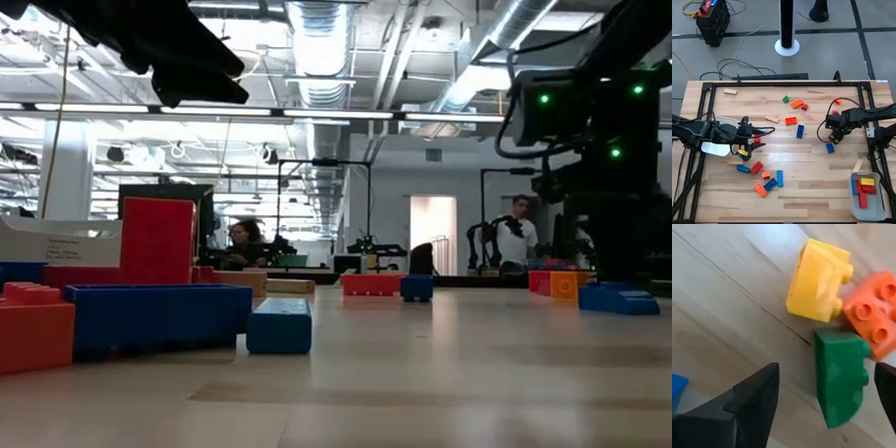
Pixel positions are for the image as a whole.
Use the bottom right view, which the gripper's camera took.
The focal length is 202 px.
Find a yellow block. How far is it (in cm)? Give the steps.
Location: (817, 281)
Edge pixels: (810, 318), (831, 245)
Span in pixels = √((831 − 810)² + (318 − 245)²) = 76 px
Physical span ≈ 3.2 cm
Depth = focal length × physical span / span in pixels = 202 × 3.2 / 76 = 8.5 cm
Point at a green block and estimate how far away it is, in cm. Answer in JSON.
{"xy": [840, 376], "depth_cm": 9.9}
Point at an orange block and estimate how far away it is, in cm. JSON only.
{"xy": [882, 311], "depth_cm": 10.6}
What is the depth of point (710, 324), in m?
0.115
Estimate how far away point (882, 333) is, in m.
0.108
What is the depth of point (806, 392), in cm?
13.4
